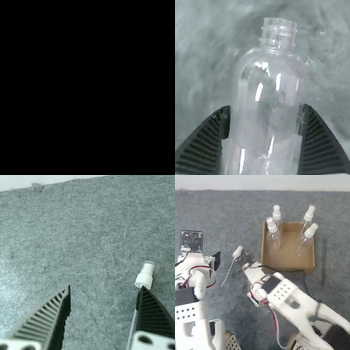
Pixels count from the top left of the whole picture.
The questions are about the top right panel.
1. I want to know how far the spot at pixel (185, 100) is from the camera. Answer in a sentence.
It's about 174 millimetres away.
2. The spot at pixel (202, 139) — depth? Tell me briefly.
102 millimetres from the camera.
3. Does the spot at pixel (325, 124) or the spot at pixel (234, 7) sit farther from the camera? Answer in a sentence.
That would be the spot at pixel (234, 7).
